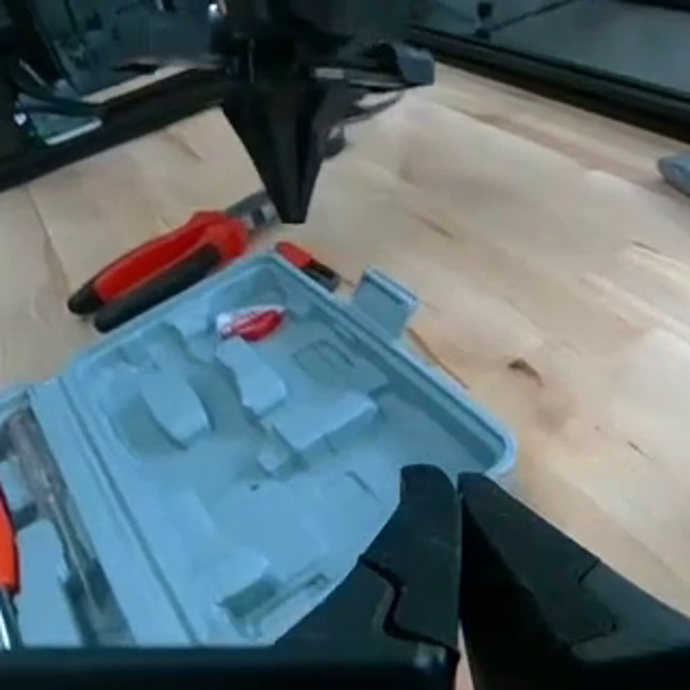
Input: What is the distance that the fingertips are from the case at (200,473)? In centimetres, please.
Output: 19.9
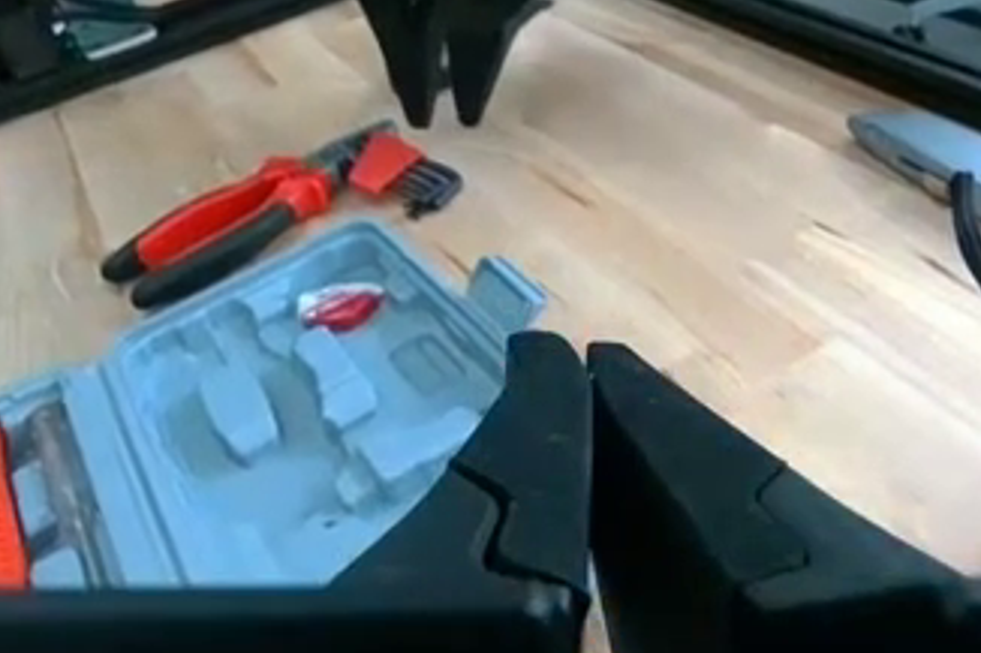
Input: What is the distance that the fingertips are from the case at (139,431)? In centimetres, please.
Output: 28.0
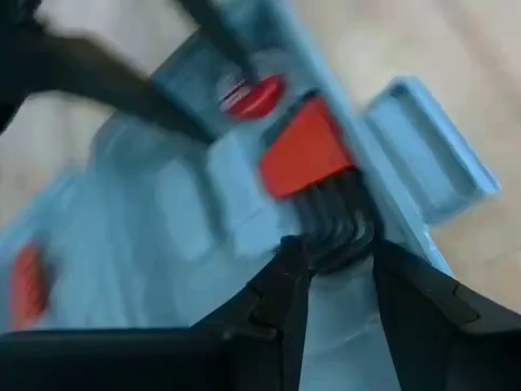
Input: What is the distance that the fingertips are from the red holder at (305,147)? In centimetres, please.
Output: 4.3
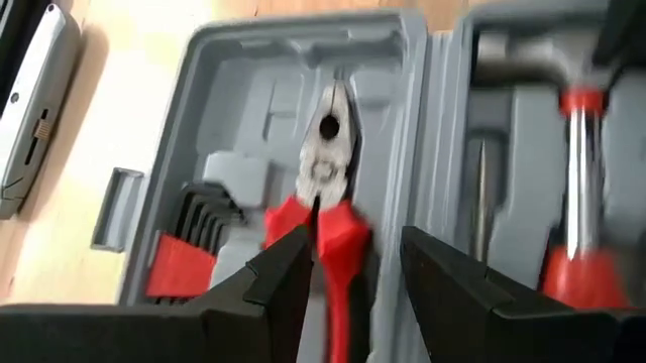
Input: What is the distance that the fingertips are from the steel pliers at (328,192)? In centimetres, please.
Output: 3.2
